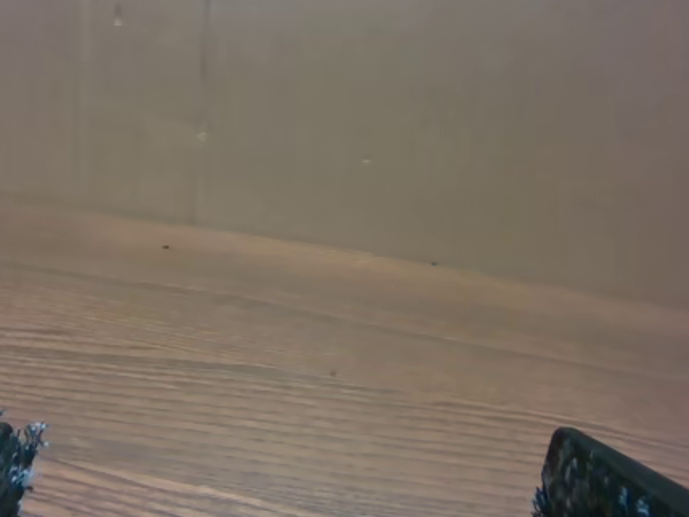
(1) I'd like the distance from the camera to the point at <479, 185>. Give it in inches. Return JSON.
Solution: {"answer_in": 23.9}
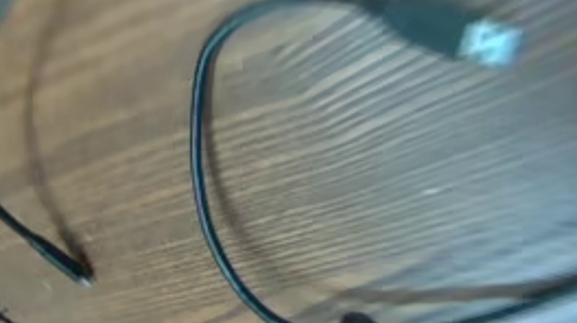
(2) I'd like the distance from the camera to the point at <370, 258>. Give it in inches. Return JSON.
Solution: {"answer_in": 11.0}
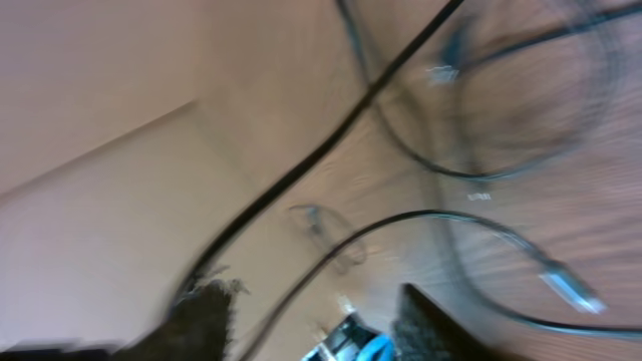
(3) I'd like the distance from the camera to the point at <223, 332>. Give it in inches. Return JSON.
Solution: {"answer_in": 3.3}
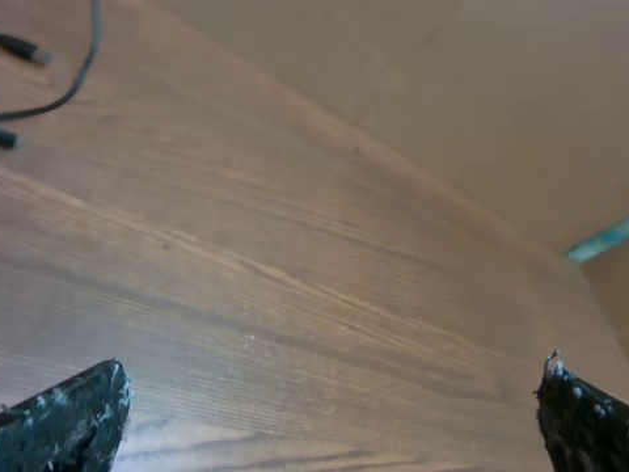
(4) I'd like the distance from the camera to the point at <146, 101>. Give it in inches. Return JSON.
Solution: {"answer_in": 18.6}
